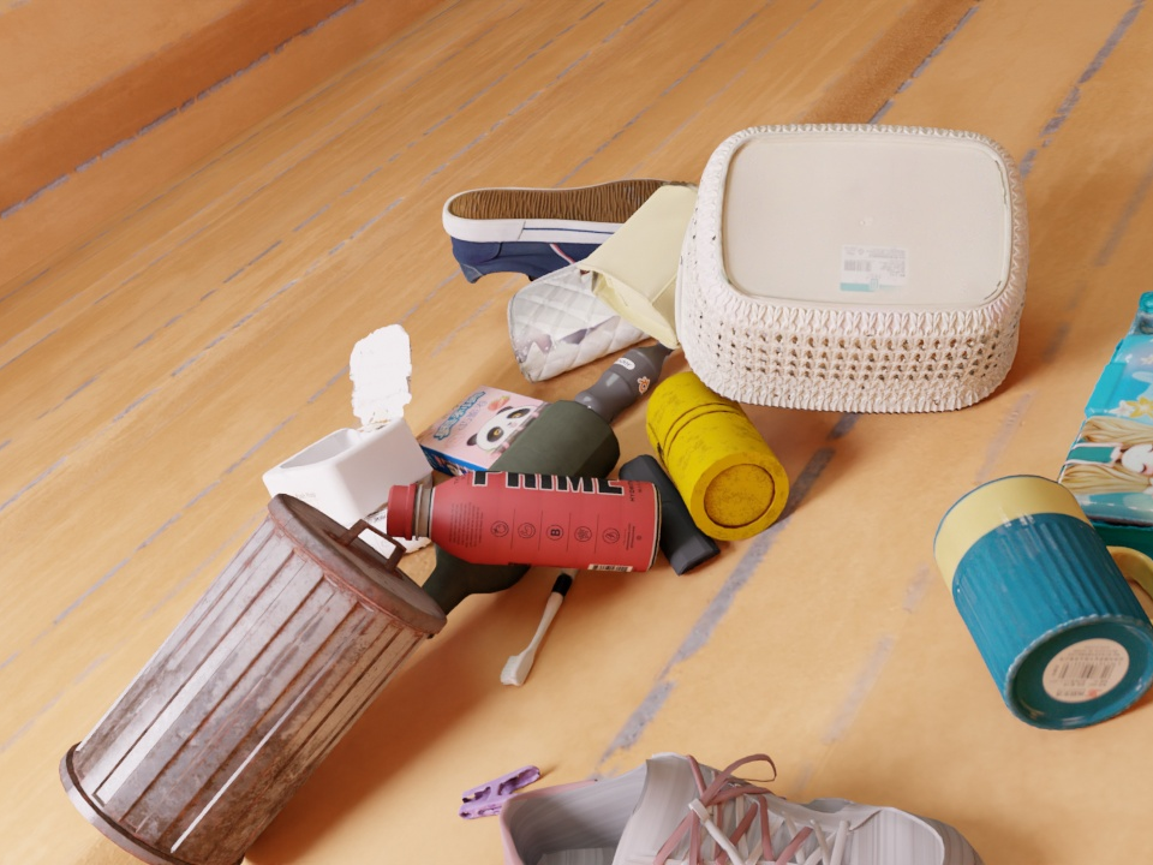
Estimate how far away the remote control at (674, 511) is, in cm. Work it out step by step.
Edges: (629, 460), (700, 564)
Actual size parallel to the image plane ~ 9.0 cm
Size in the image = sqrt((700 - 629)**2 + (564 - 460)**2) = 126 px
Focal length ~ 1100 px
Distance = focal length * actual size / size in the image = 1100 * 9.0 / 126 = 78.6 cm
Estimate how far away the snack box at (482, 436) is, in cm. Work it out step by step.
Edges: (434, 469), (524, 395)
Actual size parallel to the image plane ~ 10.0 cm
Size in the image = sqrt((524 - 434)**2 + (469 - 395)**2) = 117 px
Distance = focal length * actual size / size in the image = 1100 * 10.0 / 117 = 94.0 cm
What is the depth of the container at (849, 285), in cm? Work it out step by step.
Edges: (677, 267), (1028, 267)
Actual size parallel to the image plane ~ 23.7 cm
Size in the image = 1028 - 677 = 351 px
Distance = focal length * actual size / size in the image = 1100 * 23.7 / 351 = 74.3 cm
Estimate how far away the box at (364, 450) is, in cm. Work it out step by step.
Edges: (396, 324), (275, 495)
Actual size parallel to the image plane ~ 17.8 cm
Size in the image = sqrt((396 - 275)**2 + (495 - 324)**2) = 209 px
Distance = focal length * actual size / size in the image = 1100 * 17.8 / 209 = 93.7 cm
